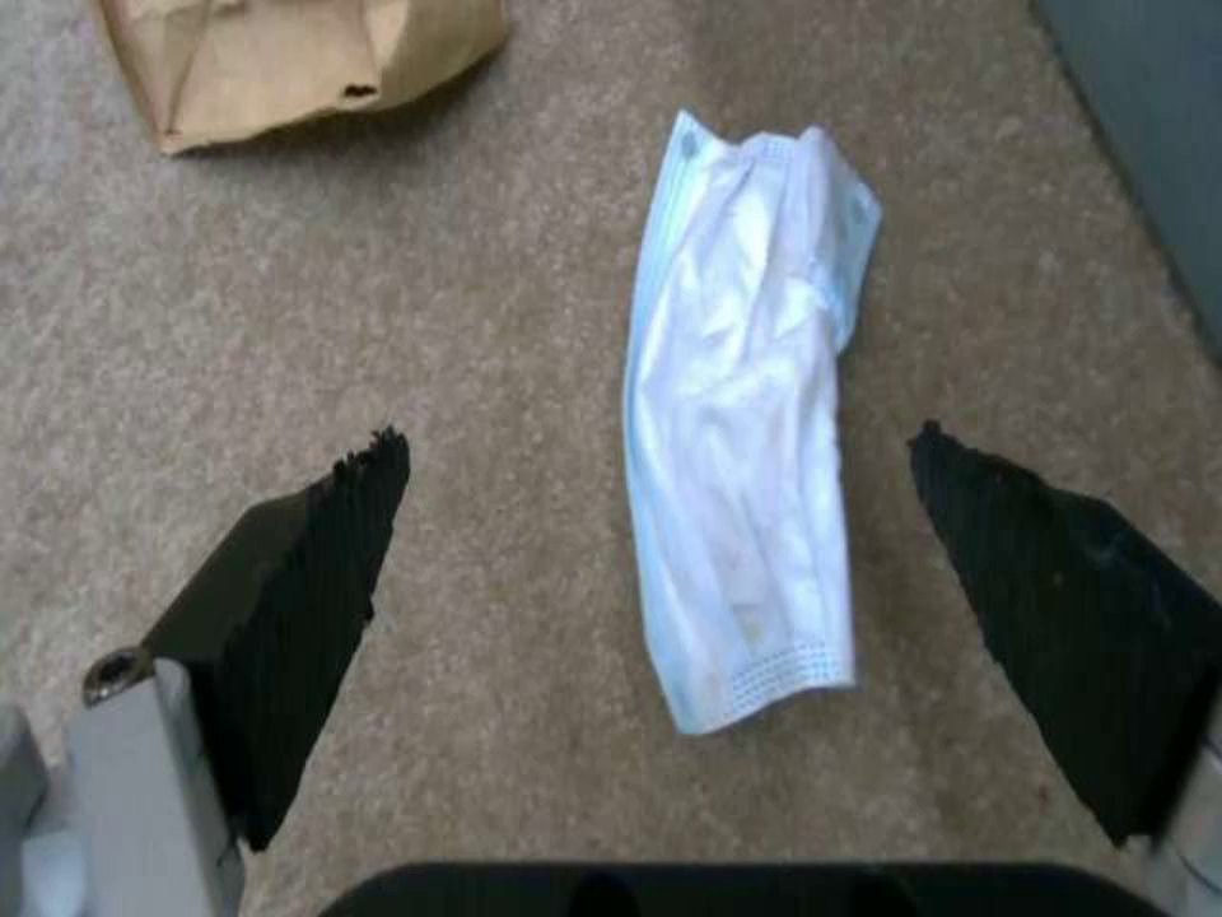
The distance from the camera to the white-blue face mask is 0.18 metres.
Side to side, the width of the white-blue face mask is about 0.06 metres.
